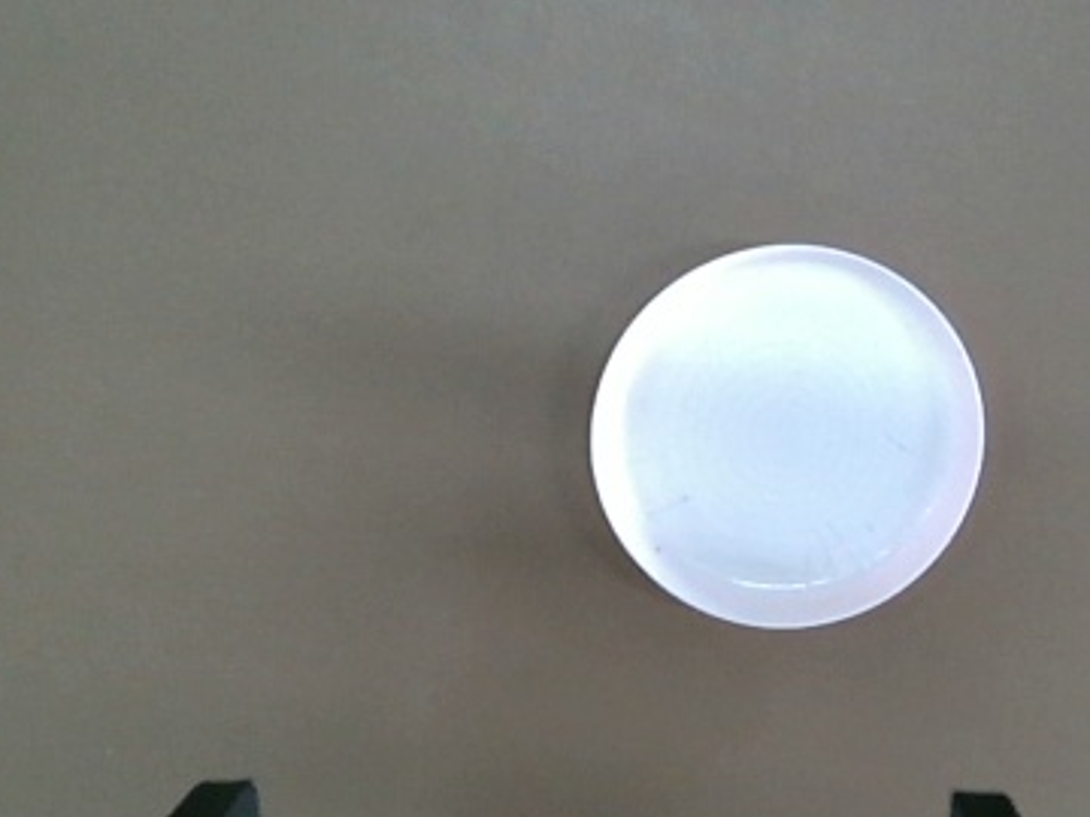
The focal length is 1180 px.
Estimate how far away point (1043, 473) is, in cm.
58.1
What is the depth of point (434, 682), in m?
0.589
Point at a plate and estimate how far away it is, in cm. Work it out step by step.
Location: (788, 425)
Opposite edges: (591, 437), (982, 437)
Span in pixels = 982 - 591 = 391 px
True span ~ 18.7 cm
Distance = focal length * true span / span in pixels = 1180 * 18.7 / 391 = 56.4 cm
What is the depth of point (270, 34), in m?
0.533
